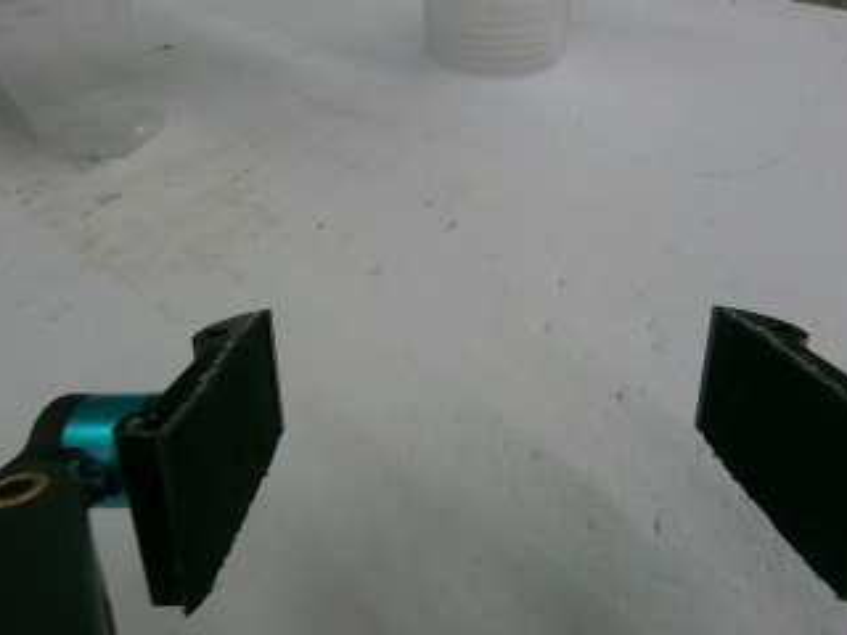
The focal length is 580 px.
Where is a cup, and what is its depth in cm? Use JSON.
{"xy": [496, 38], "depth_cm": 25.4}
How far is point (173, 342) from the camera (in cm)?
16.0
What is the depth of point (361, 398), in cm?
14.5
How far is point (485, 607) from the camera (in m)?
0.110
